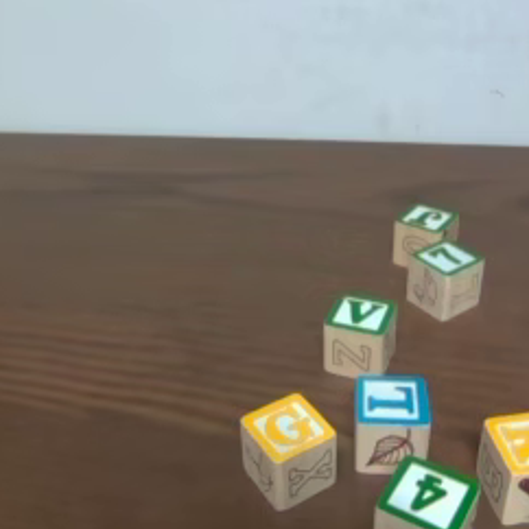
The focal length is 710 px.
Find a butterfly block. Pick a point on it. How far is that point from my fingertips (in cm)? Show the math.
Where the fingertips would meet: at (230, 525), depth ≈ 9.5 cm
Butterfly block: at (287, 433), depth ≈ 28.9 cm
Forward = object depth − fingertip depth = 28.9 − 9.5 = 19.4 cm
Right of the fingertips ≈ 2.1 cm
Down from the fingertips ≈ 3.1 cm
Distance = √(forward² + right² + down²) = √(19.4² + 2.1² + 3.1²) = 19.8 cm
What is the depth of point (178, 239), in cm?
49.0
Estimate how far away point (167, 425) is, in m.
0.340
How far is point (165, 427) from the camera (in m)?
0.339
